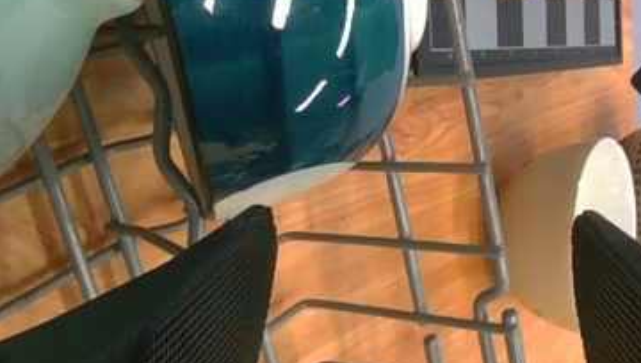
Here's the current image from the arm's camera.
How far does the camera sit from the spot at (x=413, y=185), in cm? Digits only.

38.5

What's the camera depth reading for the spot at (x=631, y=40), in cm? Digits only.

67.1

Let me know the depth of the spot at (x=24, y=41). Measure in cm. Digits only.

12.4

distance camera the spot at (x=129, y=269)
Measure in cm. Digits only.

24.7

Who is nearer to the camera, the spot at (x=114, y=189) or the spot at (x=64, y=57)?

spot at (x=64, y=57)

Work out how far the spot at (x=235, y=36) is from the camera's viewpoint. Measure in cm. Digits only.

14.4

